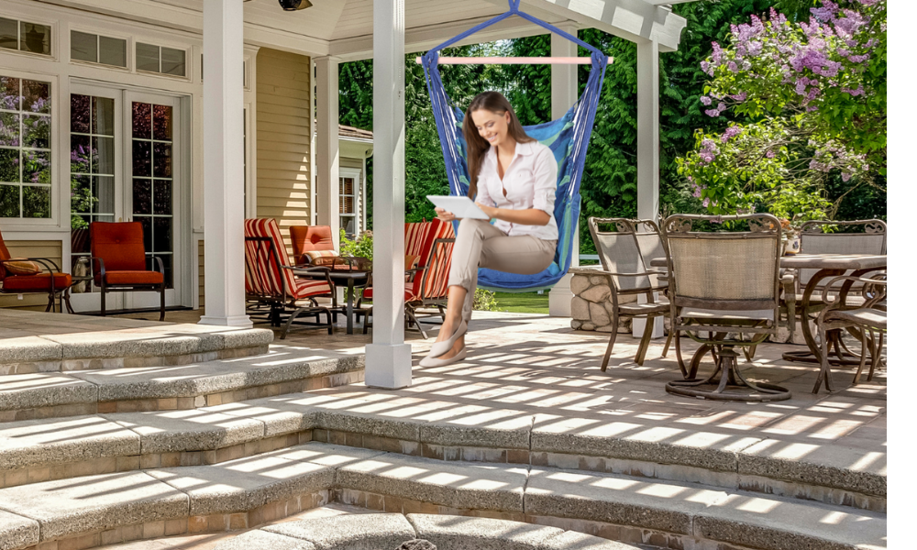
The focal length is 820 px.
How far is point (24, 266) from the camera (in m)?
6.97
